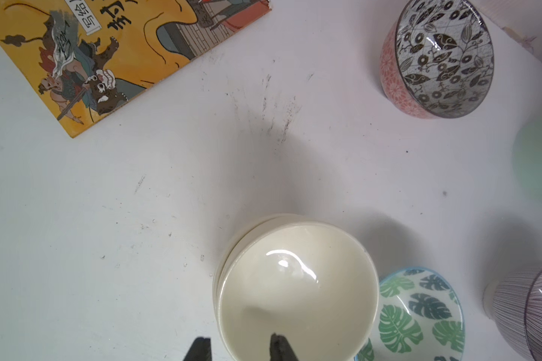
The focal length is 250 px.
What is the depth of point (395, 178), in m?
0.29
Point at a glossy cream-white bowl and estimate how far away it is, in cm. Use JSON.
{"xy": [297, 282], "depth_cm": 22.4}
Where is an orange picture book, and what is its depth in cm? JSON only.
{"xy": [95, 41], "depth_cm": 21.8}
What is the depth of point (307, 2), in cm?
27.3
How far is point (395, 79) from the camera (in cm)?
23.7
